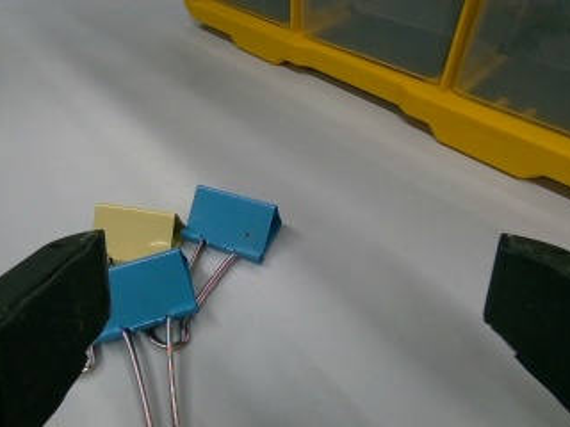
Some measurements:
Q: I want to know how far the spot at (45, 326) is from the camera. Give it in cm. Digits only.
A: 6.0
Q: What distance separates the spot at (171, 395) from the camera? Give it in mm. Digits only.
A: 138
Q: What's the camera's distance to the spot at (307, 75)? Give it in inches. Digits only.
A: 11.6
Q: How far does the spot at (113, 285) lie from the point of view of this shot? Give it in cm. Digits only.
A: 14.8
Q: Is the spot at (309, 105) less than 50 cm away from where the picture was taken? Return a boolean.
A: true
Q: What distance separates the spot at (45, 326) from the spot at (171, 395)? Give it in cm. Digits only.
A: 9.1
